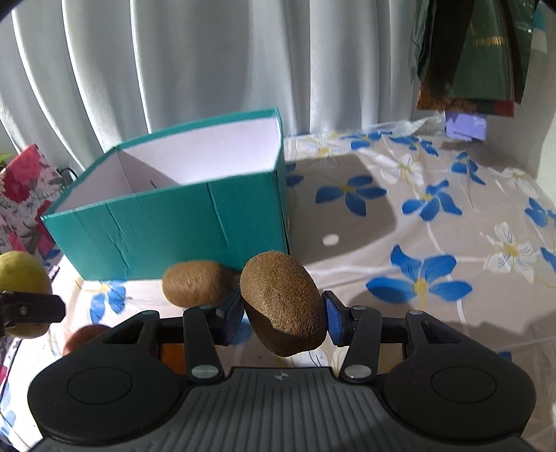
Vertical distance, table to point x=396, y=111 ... 0.040 metres.
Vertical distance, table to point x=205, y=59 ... 0.198 metres.
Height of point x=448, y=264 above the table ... 0.000 metres.
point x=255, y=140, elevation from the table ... 0.063 metres.
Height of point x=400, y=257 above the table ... 0.000 metres.
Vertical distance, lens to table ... 0.198 metres.
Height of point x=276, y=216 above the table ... 0.069 metres.
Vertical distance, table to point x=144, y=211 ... 0.092 metres.
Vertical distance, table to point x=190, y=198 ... 0.097 metres.
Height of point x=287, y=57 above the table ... 0.173 metres.
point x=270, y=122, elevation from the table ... 0.087 metres.
